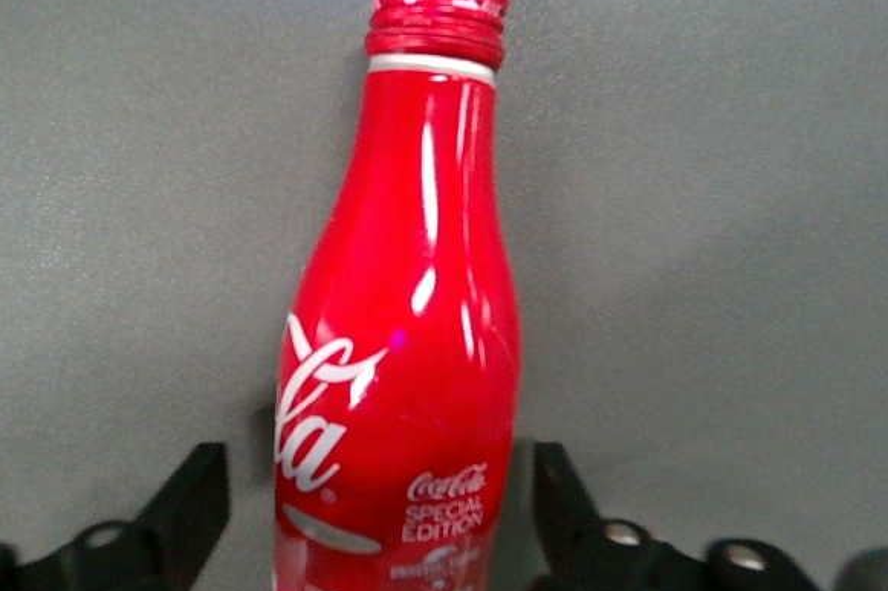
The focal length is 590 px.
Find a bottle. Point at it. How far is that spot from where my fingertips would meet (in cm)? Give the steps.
Where the fingertips would meet: pixel (373, 459), depth ≈ 15.5 cm
Bottle: pixel (404, 350), depth ≈ 10.5 cm
Ahead = object depth - fingertip depth = 10.5 - 15.5 = -5.0 cm
Right of the fingertips ≈ 0.9 cm
Down from the fingertips ≈ -3.7 cm
Total distance = sqrt(ahead^2 + right^2 + down^2) = sqrt((-5.0)^2 + 0.9^2 + (-3.7)^2) = 6.3 cm
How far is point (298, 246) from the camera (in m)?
0.151
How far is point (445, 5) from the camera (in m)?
0.111
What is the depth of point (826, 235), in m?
0.157
